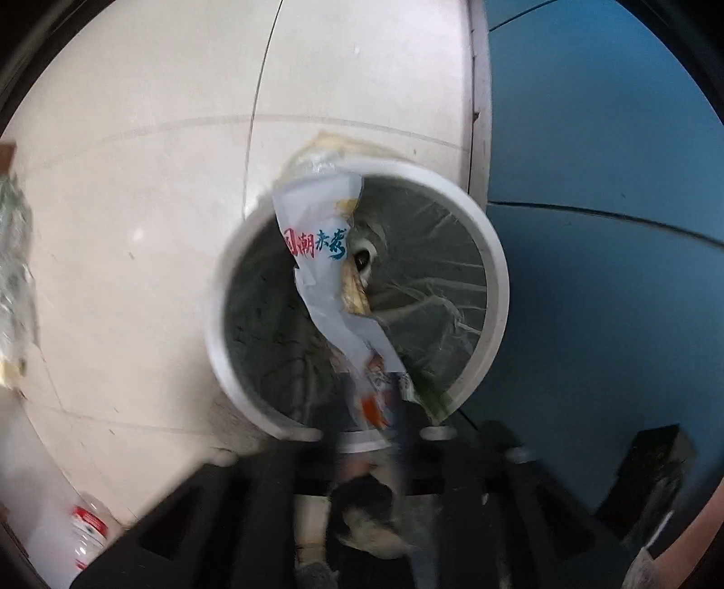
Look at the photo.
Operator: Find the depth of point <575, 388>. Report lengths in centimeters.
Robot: 22.5 cm
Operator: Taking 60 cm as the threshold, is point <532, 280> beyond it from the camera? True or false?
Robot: false
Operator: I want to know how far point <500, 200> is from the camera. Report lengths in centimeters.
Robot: 34.5 cm
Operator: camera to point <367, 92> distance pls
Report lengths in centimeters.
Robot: 34.7 cm
